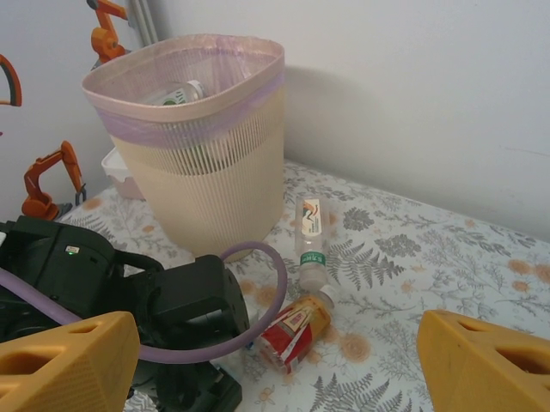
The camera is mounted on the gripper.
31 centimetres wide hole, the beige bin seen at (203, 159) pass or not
yes
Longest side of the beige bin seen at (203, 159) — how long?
Around 36.2 centimetres long.
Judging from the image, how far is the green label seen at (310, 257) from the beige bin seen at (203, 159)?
It comes to 22.3 centimetres.
